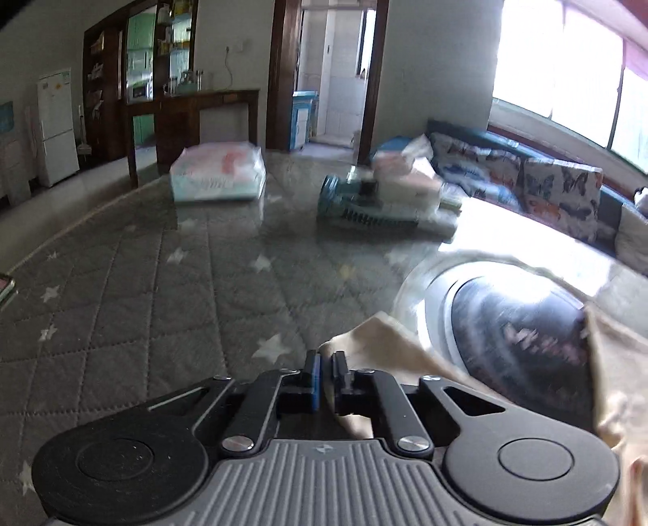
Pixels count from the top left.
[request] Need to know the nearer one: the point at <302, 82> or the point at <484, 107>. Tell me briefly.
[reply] The nearer one is the point at <484, 107>.
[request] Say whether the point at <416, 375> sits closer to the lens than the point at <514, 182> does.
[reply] yes
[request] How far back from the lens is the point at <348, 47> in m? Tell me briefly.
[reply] It's about 3.15 metres away.
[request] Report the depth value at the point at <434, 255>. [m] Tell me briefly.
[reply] 0.31 metres.
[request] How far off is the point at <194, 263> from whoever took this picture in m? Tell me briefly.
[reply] About 0.26 metres.
